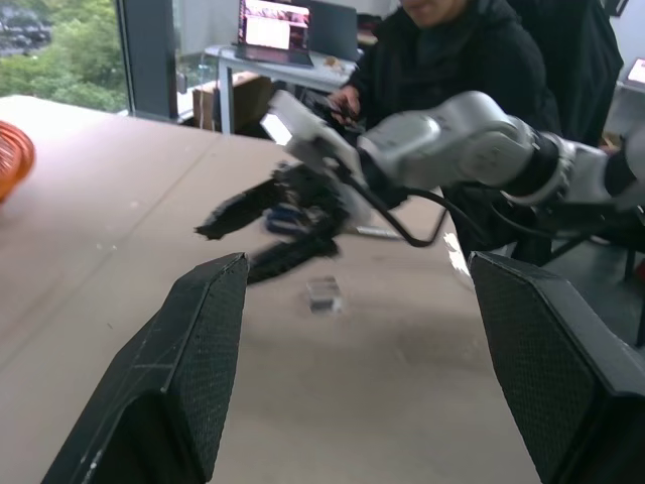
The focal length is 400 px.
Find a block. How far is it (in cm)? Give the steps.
Location: (323, 294)
Edges: (323, 277), (326, 312)
Size in pixels = sqrt((326 - 323)^2 + (312 - 277)^2) = 35 px
Real size ≈ 3.1 cm
Distance = focal length * real size / size in pixels = 400 * 3.1 / 35 = 35.4 cm
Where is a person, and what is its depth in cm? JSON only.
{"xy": [454, 49], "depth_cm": 85.5}
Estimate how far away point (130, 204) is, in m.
0.462
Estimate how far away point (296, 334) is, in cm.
33.4
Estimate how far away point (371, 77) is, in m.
1.056
